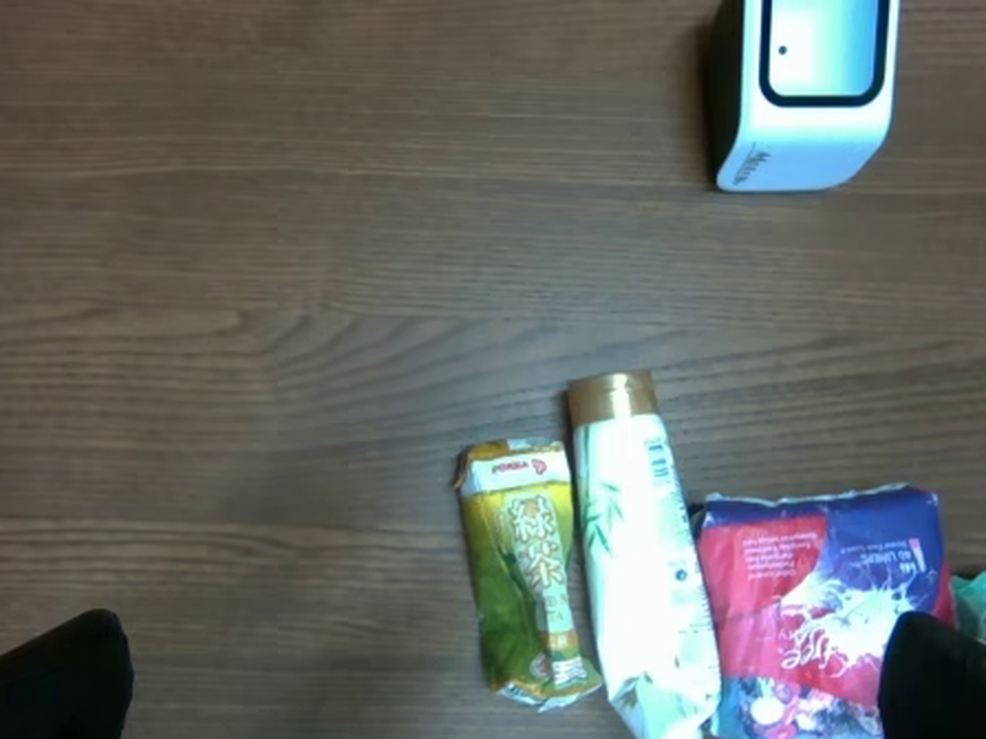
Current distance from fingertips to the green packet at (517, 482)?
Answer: 10.9 inches
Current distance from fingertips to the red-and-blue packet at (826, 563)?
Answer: 12.5 inches
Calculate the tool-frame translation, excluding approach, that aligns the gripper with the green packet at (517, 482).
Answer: right 0.5 inches / down 5.1 inches
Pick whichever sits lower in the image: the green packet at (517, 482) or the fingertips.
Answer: the fingertips
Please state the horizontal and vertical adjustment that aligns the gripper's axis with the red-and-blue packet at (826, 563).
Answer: right 6.6 inches / down 6.3 inches
